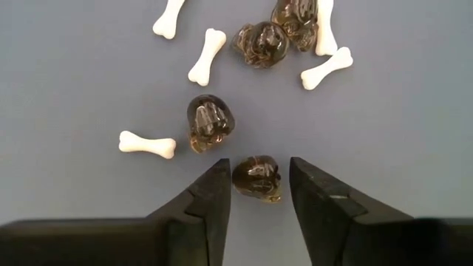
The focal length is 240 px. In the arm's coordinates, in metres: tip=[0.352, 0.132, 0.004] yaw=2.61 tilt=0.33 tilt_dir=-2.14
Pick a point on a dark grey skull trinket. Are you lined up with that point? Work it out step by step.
Dark grey skull trinket: pixel (256, 179)
Going straight down, the gripper lands at: (258, 174)
Error right in the picture ≈ -0.001 m
Error up in the picture ≈ -0.001 m
Picture right, in the arm's axes = (cos(yaw), sin(yaw)) = (cos(2.61), sin(2.61)) = (-0.862, 0.507)
Picture up, in the arm's axes = (-sin(yaw), cos(yaw)) = (-0.507, -0.862)
Move = error right · picture right + error up · picture up = -0.001 · (-0.862, 0.507) + (-0.001) · (-0.507, -0.862) = (0.001, 0.000) m
Goal = tip + move = (0.352, 0.132) + (0.001, 0.000) = (0.353, 0.132) m
Length of the move = √(0.001² + 0.000²) = 0.001 m
Lined up (within 0.02 m)? 0.001 < 0.02, so yes
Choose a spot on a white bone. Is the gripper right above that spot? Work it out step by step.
White bone: pixel (147, 145)
Going straight down, the gripper lands at: (258, 174)
Error right in the picture ≈ -0.049 m
Error up in the picture ≈ 0.014 m
Picture right, in the arm's axes = (cos(yaw), sin(yaw)) = (cos(2.61), sin(2.61)) = (-0.862, 0.507)
Picture up, in the arm's axes = (-sin(yaw), cos(yaw)) = (-0.507, -0.862)
Move = error right · picture right + error up · picture up = -0.049 · (-0.862, 0.507) + 0.014 · (-0.507, -0.862) = (0.035, -0.037) m
Goal = tip + move = (0.352, 0.132) + (0.035, -0.037) = (0.387, 0.095) m
Length of the move = √(0.035² + (-0.037)²) = 0.051 m
Lined up (within 0.02 m)? 0.051 ≥ 0.02, so no
